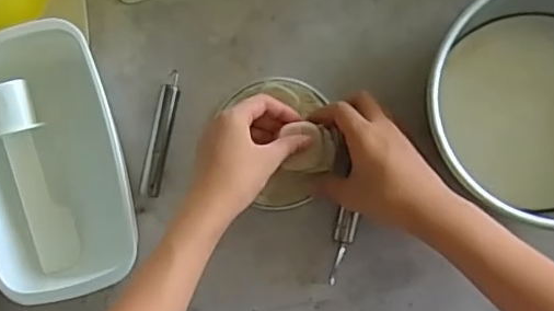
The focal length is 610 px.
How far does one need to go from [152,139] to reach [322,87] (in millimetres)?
156

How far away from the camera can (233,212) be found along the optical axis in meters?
0.438

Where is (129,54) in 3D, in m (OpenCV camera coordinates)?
(-0.138, -0.094, 0.554)

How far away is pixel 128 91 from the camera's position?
0.550 meters

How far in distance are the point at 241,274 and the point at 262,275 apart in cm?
1.8

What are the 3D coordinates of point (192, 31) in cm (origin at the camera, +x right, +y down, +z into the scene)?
(-8.0, -11.3, 55.5)

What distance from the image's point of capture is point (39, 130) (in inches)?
20.42

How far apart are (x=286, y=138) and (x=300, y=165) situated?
0.036m

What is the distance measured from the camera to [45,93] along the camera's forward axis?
1.676 feet

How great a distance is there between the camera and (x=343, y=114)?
19.21 inches

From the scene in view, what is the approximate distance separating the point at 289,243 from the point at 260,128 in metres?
0.106

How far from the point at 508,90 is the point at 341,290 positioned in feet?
0.750

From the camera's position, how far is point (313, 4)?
1.840ft

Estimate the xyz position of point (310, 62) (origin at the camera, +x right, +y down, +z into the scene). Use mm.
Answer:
(26, -82, 557)

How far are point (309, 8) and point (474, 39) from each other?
149mm

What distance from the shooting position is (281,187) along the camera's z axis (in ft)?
1.760

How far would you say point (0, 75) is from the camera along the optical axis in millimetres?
499

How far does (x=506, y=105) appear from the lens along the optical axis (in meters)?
0.576
